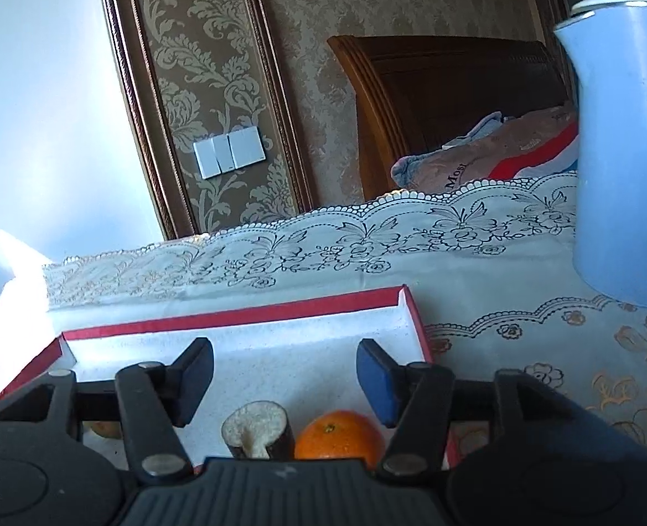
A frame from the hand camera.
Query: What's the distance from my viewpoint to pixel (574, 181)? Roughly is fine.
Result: about 20 in
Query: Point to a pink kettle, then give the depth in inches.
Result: pink kettle not visible
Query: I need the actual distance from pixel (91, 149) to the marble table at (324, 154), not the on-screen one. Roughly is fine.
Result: no marble table visible
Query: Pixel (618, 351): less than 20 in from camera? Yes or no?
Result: yes
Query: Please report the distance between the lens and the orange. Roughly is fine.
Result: about 7 in
